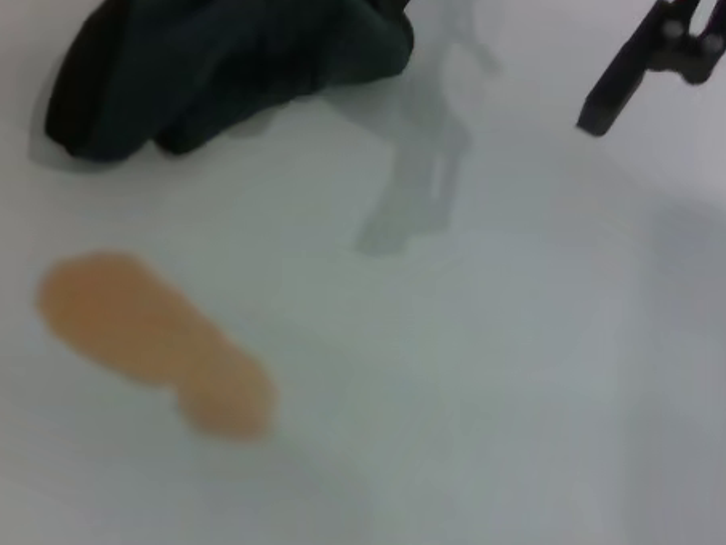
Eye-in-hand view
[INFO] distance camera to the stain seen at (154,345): 28.4 cm
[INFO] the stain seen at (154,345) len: 7.7 cm
